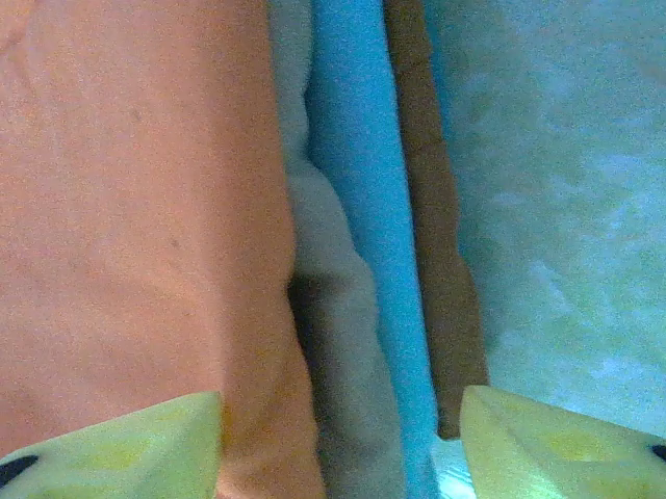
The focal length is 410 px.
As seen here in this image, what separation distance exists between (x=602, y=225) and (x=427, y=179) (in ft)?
0.23

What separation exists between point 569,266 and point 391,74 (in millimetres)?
104

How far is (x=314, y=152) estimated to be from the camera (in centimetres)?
13.9

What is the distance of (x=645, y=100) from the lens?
0.14 metres

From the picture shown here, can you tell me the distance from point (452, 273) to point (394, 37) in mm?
91

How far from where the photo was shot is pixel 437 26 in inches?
7.67

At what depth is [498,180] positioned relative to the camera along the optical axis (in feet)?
0.59

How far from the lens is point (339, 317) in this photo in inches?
4.59

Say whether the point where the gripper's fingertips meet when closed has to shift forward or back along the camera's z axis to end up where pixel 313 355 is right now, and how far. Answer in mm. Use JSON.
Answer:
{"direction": "forward", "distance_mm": 28}

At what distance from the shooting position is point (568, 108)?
0.16 meters

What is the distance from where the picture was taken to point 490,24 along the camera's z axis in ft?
0.58

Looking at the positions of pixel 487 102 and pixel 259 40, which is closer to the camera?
pixel 259 40

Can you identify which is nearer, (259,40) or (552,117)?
(259,40)

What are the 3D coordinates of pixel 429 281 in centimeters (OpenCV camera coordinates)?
(3.5, 1.2, 15.3)

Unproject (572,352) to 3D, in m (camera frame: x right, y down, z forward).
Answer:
(0.097, 0.042, 0.164)

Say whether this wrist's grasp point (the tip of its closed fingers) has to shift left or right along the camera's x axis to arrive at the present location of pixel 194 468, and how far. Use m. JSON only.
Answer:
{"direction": "left", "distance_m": 0.029}

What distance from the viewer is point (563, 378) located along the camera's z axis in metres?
0.17

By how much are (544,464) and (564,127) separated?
0.470 feet

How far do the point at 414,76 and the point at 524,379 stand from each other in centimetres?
13.7

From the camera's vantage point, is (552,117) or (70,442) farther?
(552,117)

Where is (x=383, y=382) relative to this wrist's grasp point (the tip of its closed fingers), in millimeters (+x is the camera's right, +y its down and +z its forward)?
(13, 5, 33)

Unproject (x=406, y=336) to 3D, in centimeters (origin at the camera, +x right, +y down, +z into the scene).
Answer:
(2.4, 2.9, 13.6)

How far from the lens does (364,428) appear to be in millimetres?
118

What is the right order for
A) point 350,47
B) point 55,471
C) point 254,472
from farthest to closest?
point 350,47, point 254,472, point 55,471

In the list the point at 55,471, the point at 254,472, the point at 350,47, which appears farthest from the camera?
the point at 350,47

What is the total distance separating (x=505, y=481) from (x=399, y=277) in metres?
0.07

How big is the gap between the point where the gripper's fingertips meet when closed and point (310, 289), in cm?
3.8
